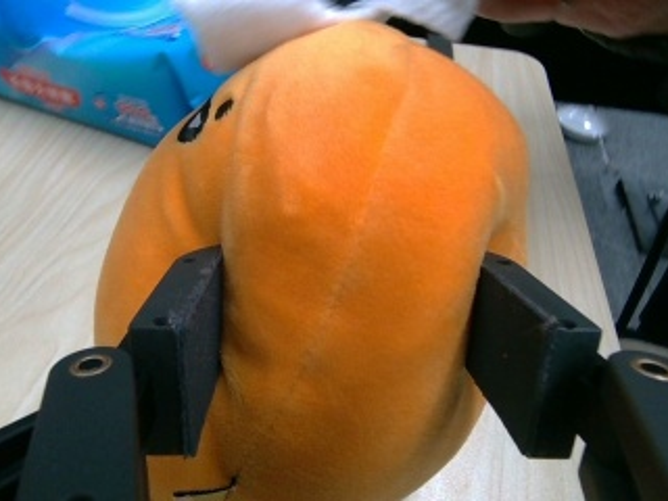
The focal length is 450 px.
Looking through the camera, pixel (556, 270) is about 0.23 m away.
Given pixel (67, 274) and pixel (34, 115), the farther one from the lens is pixel (34, 115).
Looking through the camera, pixel (514, 65) is about 0.37 m away.
